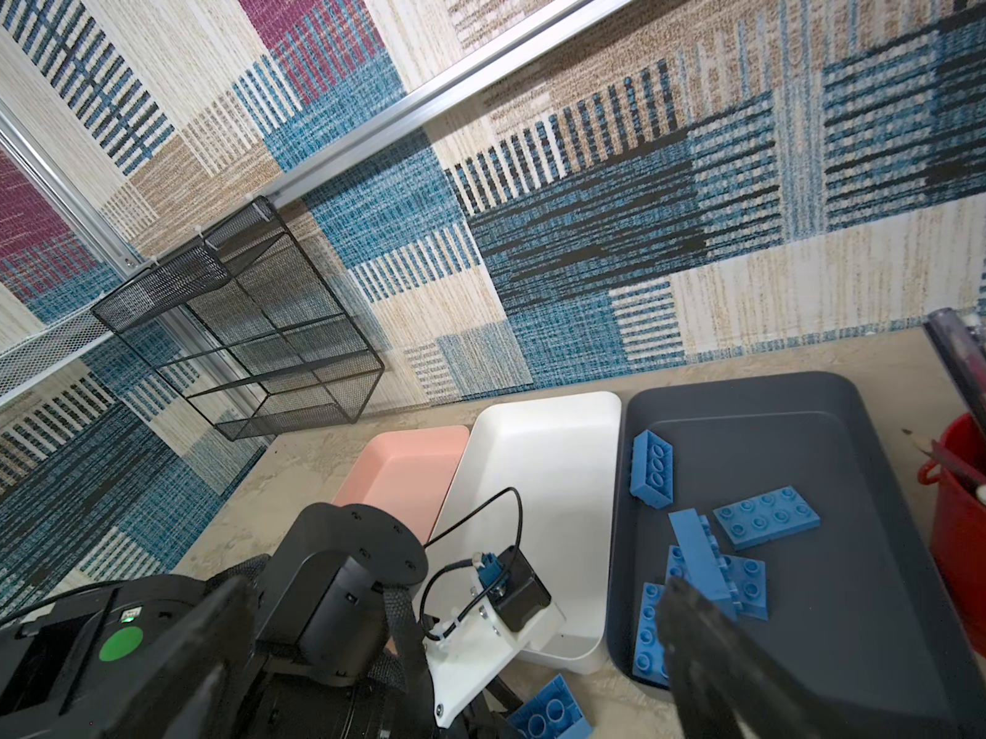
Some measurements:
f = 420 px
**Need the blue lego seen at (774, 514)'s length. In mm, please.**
64 millimeters

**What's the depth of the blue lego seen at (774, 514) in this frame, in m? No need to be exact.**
0.33 meters

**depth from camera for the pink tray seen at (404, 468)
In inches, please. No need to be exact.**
24 inches

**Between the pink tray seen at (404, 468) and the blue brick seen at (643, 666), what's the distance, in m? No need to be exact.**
0.39 meters

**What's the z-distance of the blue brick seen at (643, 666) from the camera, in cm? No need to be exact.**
29 centimeters

